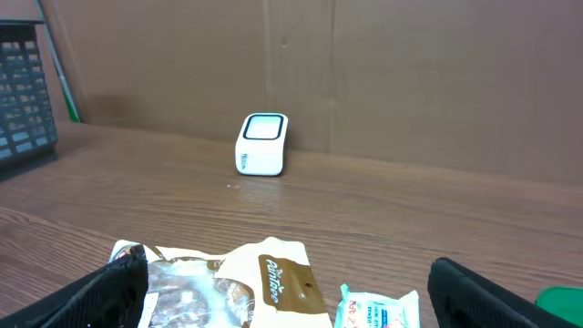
lateral correction for the snack bag at (248, 288): left
the packet at (369, 310) separation from fingertips (mm): 204
Up or down in image to aim the gripper at the snack bag at (248, 288): down
the snack bag at (248, 288) forward separation from the jaw tips along the tool axis (mm): 136
